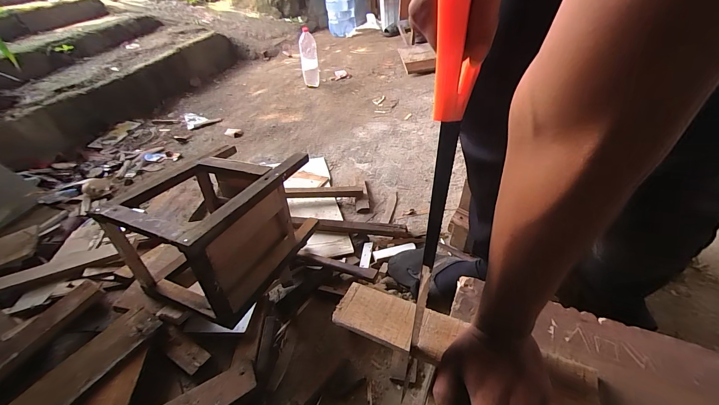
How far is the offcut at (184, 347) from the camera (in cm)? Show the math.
Opposite edges: (164, 328), (206, 361)
Real size: about 10.5 cm
Apparent size = sqrt((206 - 164)^2 + (361 - 328)^2) = 53 px
Focal length: about 310 px
Depth = focal length * real size / apparent size = 310 * 10.5 / 53 = 61.4 cm
